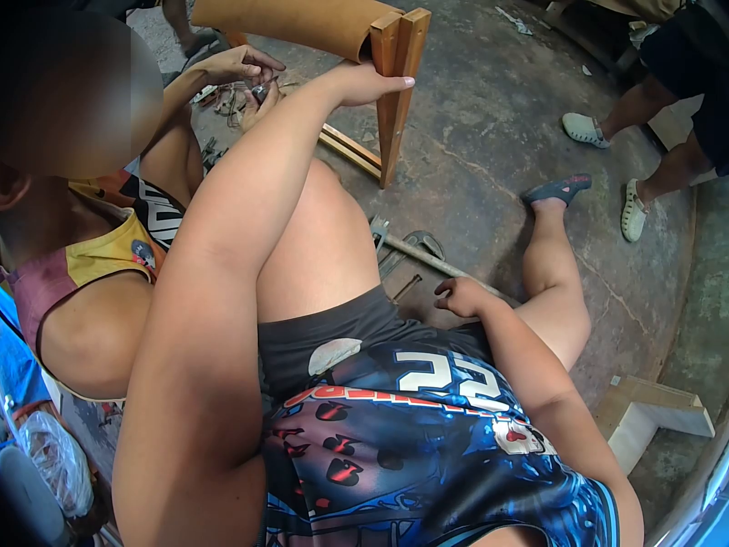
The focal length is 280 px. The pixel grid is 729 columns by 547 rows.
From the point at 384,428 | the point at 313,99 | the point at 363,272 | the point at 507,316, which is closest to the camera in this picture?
the point at 384,428

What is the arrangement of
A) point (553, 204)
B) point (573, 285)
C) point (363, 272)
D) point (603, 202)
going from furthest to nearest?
point (603, 202), point (553, 204), point (573, 285), point (363, 272)

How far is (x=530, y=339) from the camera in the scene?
0.40 meters

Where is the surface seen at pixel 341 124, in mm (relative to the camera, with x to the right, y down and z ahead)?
(-88, -513, 869)

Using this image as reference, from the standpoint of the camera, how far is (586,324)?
1.540 feet

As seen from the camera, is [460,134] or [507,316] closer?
[507,316]

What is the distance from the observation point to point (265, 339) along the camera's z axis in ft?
1.11

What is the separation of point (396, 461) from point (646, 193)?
1.31m

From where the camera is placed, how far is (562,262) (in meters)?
0.57

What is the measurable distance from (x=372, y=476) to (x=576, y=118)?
1.29 m

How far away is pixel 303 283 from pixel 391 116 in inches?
13.26

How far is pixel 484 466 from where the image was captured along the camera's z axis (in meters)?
0.18

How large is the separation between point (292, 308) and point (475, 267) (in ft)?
2.06

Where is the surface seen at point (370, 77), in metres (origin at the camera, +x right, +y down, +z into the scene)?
(0.002, -0.247, 0.291)

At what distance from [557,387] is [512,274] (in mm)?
525

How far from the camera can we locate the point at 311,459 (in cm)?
14.9

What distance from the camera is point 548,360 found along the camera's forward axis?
1.171 feet

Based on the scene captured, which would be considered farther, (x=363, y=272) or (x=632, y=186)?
(x=632, y=186)

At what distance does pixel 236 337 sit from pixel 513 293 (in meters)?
0.80

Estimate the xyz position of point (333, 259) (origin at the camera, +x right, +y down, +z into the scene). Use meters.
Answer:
(-0.036, -0.016, 0.332)

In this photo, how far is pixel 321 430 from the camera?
187mm

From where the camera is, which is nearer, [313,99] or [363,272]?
[313,99]

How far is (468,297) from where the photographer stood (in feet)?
1.68
